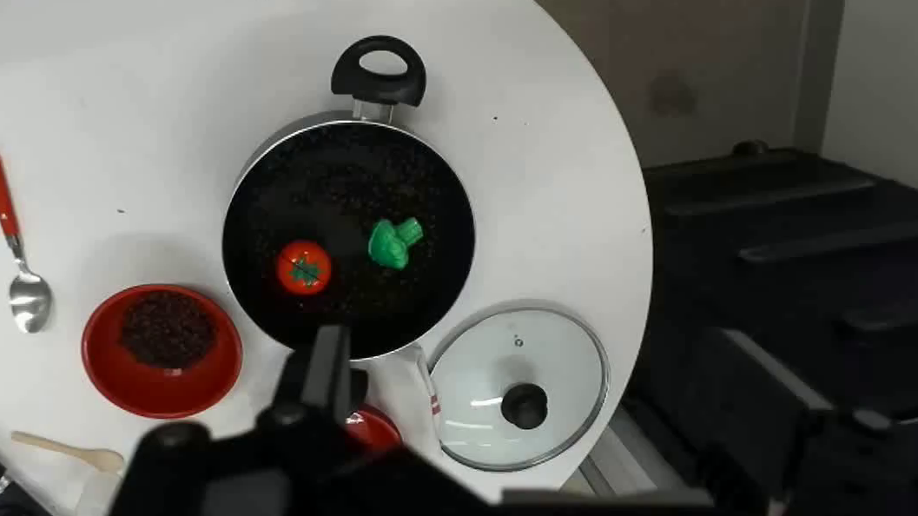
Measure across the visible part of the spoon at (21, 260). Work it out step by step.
True size ≈ 18.2 cm
Edge pixels: (0, 159), (37, 331)
Size in the image = sqrt((37 - 0)^2 + (331 - 159)^2) = 176 px
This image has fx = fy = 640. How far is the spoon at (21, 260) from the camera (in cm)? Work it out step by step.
Distance = focal length * true size / size in the image = 640 * 18.2 / 176 = 66.2 cm
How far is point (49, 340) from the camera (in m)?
0.697
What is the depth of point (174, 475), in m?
0.096
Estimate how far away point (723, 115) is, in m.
1.473
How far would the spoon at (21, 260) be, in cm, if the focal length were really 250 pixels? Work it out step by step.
Distance = focal length * true size / size in the image = 250 * 18.2 / 176 = 25.9 cm
